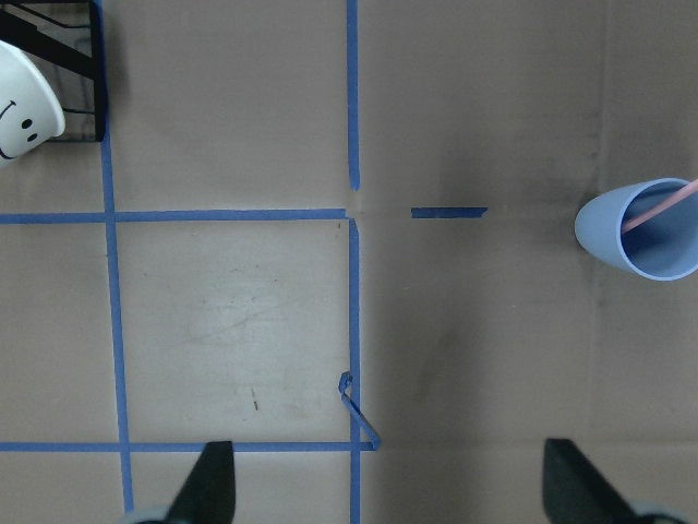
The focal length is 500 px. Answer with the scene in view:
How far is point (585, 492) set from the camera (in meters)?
0.119

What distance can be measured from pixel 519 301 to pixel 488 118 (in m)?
0.181

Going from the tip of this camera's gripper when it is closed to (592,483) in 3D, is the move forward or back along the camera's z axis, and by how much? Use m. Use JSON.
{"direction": "back", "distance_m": 0.042}

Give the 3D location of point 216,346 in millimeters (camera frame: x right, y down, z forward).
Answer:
(-139, 86, 510)

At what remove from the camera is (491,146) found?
481mm

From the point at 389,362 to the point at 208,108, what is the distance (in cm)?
30.5

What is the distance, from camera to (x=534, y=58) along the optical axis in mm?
470

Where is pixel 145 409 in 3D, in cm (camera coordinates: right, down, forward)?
(-21.4, 15.3, 51.9)

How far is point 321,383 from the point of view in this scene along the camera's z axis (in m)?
0.513

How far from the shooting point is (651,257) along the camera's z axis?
1.448ft

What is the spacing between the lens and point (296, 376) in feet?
1.680

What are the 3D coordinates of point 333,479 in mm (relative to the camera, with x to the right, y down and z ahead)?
(-21, 227, 525)

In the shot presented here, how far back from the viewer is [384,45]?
471 mm

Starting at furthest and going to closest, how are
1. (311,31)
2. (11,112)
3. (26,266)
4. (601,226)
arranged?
(26,266) > (311,31) > (601,226) > (11,112)

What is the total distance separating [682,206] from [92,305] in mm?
545

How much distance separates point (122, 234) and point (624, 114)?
0.496 m

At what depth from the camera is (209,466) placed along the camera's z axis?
0.416 ft

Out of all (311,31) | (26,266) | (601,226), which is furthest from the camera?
(26,266)

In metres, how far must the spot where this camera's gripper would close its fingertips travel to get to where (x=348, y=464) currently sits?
0.393

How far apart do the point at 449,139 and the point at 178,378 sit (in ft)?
1.181

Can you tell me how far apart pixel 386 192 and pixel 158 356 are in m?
0.282

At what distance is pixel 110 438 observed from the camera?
522 mm

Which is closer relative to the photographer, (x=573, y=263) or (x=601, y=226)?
(x=601, y=226)

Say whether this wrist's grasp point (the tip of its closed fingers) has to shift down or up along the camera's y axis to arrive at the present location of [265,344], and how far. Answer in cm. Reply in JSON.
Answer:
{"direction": "down", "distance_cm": 2.5}

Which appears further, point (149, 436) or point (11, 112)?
point (149, 436)

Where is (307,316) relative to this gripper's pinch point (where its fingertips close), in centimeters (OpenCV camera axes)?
(-5.9, -0.4, 34.4)
